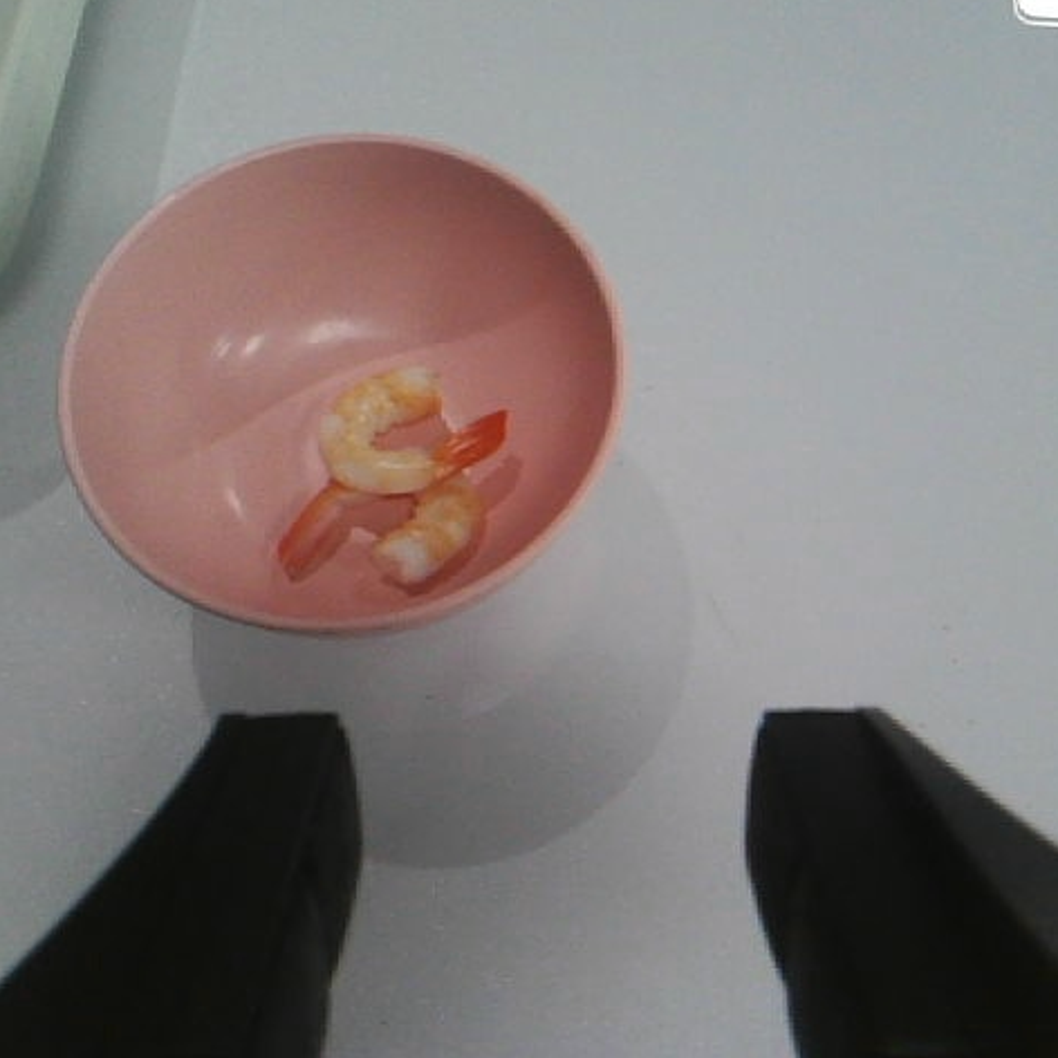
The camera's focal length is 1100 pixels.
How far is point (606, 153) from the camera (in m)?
0.369
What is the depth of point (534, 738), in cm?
29.2
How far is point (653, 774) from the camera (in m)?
0.288
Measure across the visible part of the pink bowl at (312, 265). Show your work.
True size ≈ 13.3 cm
Edges: (61, 384), (622, 384)
Size in the image = 622 - 61 = 561 px
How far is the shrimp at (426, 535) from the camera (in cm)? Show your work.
True size ≈ 3.3 cm
Edges: (387, 575), (474, 488)
Size in the image = √((474 - 387)² + (575 - 488)²) = 123 px
Depth = focal length × true size / size in the image = 1100 × 3.3 / 123 = 29.5 cm
